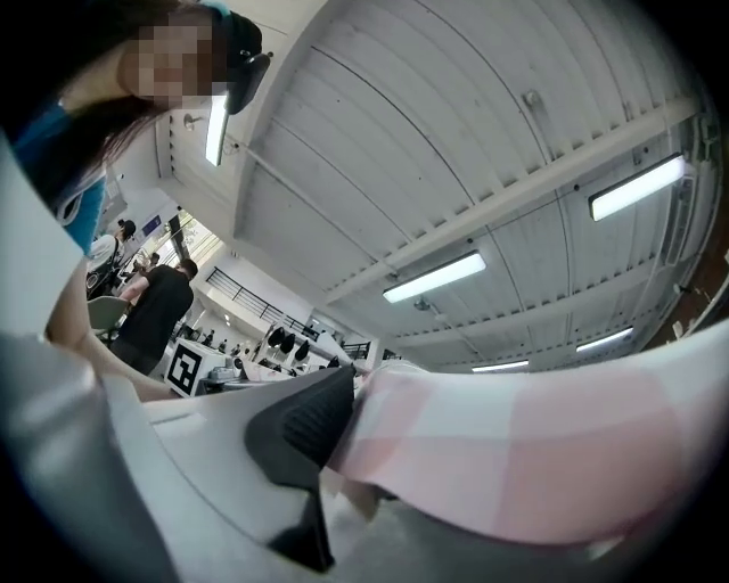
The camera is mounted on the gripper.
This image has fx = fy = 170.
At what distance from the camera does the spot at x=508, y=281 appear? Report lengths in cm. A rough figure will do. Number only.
181
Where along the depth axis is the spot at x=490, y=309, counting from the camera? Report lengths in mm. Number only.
2291
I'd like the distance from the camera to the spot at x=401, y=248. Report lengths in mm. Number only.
1930
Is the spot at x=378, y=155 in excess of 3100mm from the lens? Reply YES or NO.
NO.
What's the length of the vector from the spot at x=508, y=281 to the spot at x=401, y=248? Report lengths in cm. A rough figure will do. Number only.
144
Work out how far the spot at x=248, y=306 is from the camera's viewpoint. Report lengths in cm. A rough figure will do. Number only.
683
